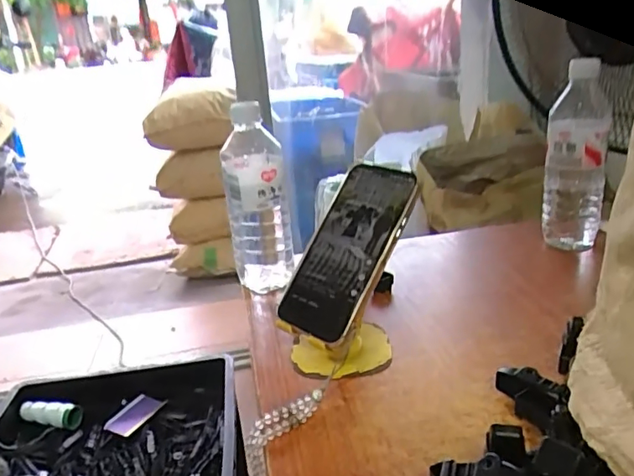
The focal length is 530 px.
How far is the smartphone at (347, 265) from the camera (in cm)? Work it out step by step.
Edge pixels: (390, 168), (306, 335)
Real span across the line of sight ≈ 16.6 cm
Span in the image = √((390 - 306)² + (335 - 168)²) = 187 px
Depth = focal length · real span / span in the image = 530 · 16.6 / 187 = 47.0 cm
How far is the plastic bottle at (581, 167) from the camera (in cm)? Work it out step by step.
Edge pixels: (586, 58), (566, 250)
Real span across the line of sight ≈ 23.5 cm
Span in the image = √((586 - 566)² + (250 - 58)²) = 193 px
Depth = focal length · real span / span in the image = 530 · 23.5 / 193 = 64.5 cm
